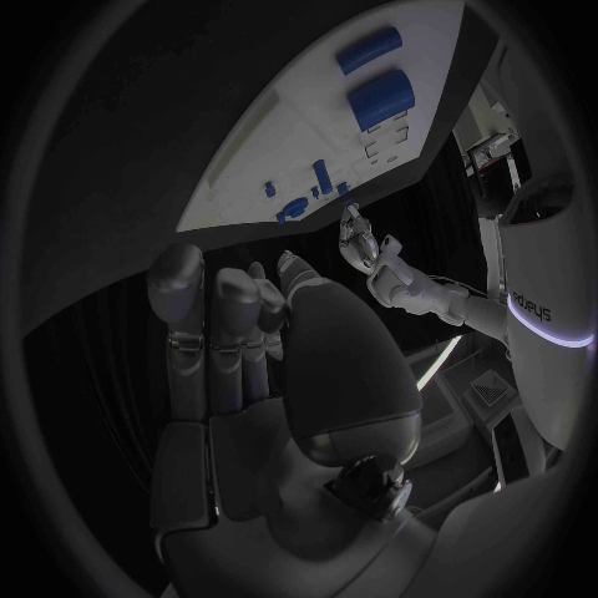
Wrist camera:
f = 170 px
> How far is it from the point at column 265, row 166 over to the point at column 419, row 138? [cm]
30.2 cm
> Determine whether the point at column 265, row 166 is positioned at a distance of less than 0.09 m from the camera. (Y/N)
N
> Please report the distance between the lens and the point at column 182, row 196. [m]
0.161 m
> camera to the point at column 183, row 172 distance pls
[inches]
5.1 in
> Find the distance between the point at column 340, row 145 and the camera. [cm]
19.4 cm
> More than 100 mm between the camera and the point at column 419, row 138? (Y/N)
Y
